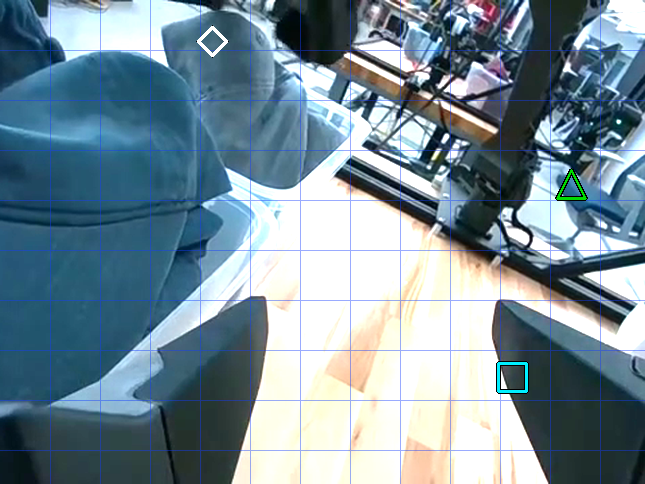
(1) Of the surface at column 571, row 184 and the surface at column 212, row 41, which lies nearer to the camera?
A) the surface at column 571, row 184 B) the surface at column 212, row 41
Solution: B
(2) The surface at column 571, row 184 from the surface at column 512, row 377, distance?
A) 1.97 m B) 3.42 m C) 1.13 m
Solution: B
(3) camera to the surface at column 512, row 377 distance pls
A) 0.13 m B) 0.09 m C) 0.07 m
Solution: B
